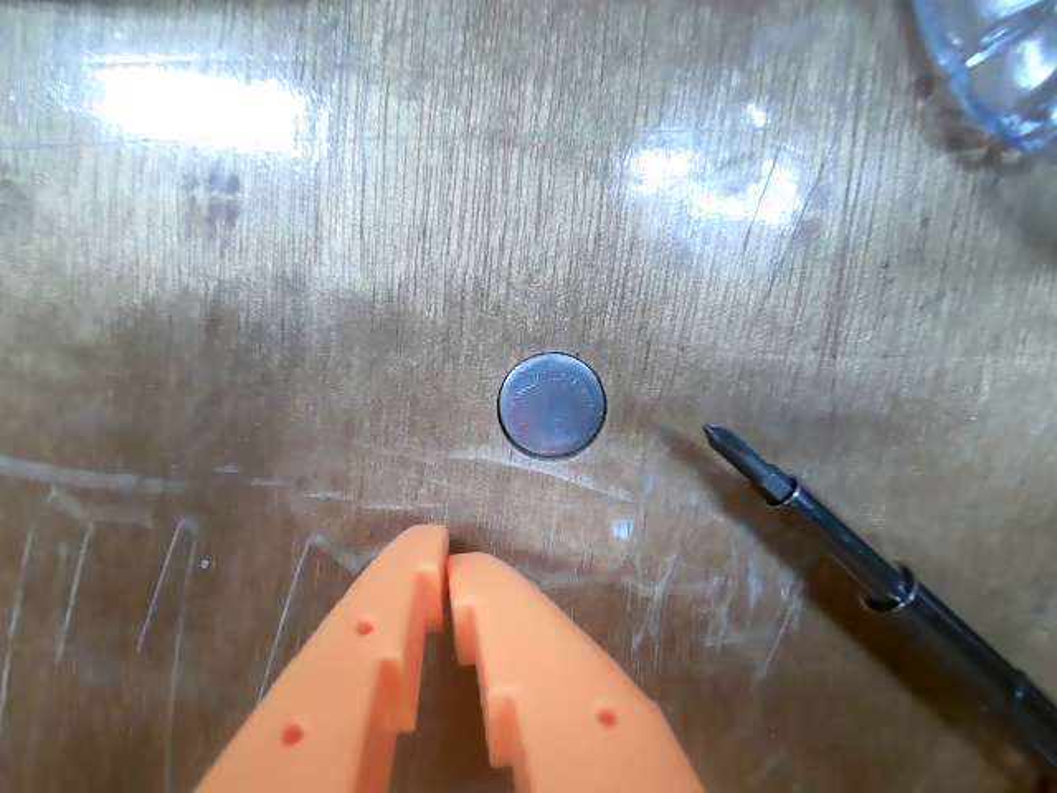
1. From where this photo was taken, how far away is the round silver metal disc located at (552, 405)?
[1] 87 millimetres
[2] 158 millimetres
[2] 158 millimetres
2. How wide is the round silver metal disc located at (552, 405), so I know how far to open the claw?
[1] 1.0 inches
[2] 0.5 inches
[2] 0.5 inches
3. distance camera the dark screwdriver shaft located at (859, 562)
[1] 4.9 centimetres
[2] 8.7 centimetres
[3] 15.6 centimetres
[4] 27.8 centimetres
[3] 15.6 centimetres
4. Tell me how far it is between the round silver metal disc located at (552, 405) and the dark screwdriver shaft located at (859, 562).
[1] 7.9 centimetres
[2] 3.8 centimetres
[2] 3.8 centimetres
